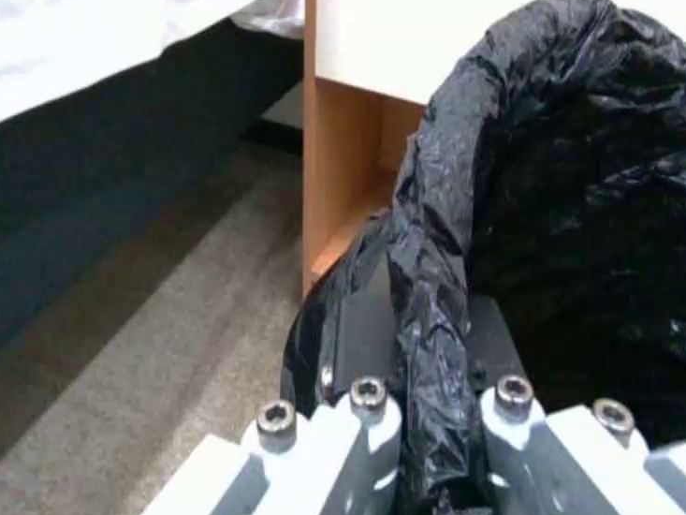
Find the depth of point (343,92). In cm, please. Digits only. 62.8
Find the depth of point (427,204). In cm, please. Digits only. 11.7
Find the depth of point (135,367). In cm, please. Digits only. 61.1
Find the depth of point (63,372). In cm, please. Digits only. 60.1
Find the depth of point (256,95). In cm, please. Digits only. 65.1
